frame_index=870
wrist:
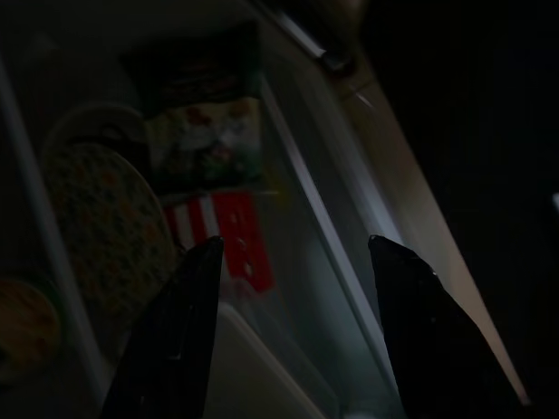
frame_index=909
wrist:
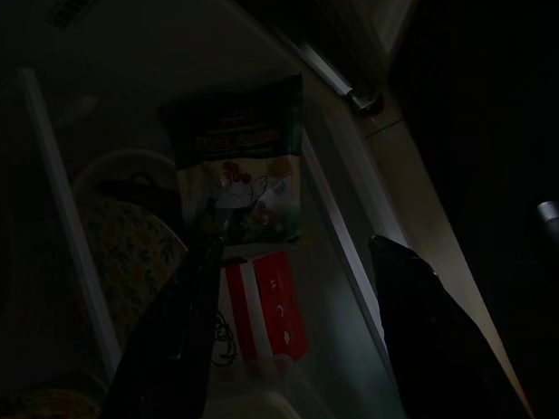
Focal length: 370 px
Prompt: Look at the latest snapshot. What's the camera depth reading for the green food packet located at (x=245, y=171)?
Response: About 0.331 m.

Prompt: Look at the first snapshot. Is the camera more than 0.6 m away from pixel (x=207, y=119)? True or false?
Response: False.

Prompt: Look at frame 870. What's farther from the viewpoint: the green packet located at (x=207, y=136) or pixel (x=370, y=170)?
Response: Pixel (x=370, y=170).

